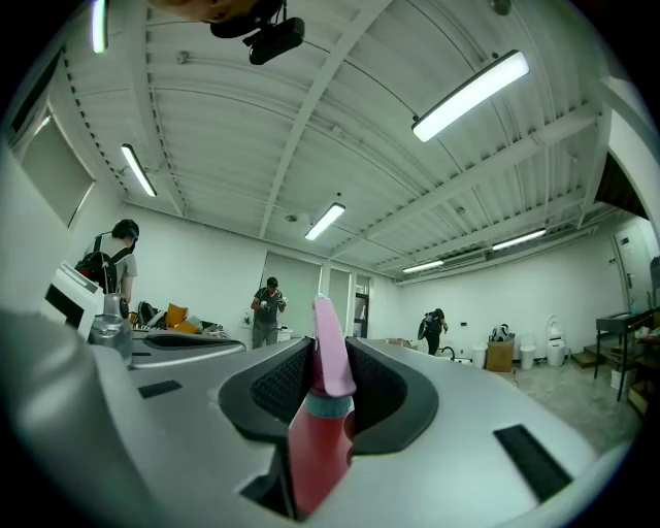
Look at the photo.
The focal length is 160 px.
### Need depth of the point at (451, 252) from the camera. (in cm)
345.9 centimetres

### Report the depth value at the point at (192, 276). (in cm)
269.0 centimetres

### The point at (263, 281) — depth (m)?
3.504 metres

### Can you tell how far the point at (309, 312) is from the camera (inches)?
154.5 inches

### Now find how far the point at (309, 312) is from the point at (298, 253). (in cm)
160.6 centimetres

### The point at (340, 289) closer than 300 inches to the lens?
yep

